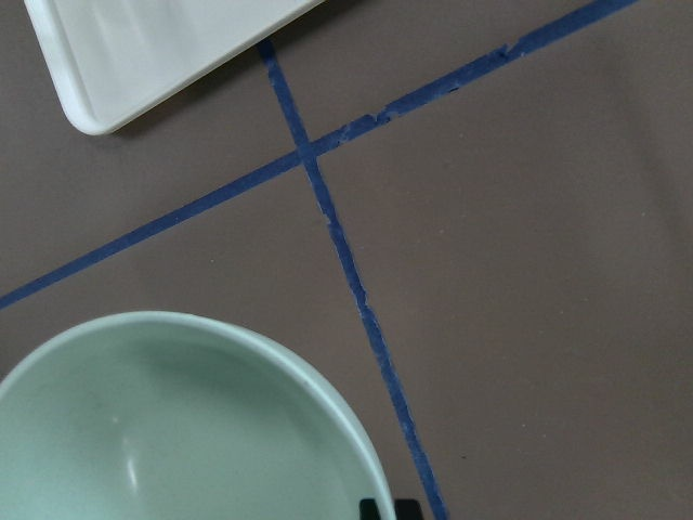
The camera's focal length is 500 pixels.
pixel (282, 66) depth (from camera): 12.7 in
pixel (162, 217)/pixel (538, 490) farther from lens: pixel (162, 217)
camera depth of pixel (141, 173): 14.7 in
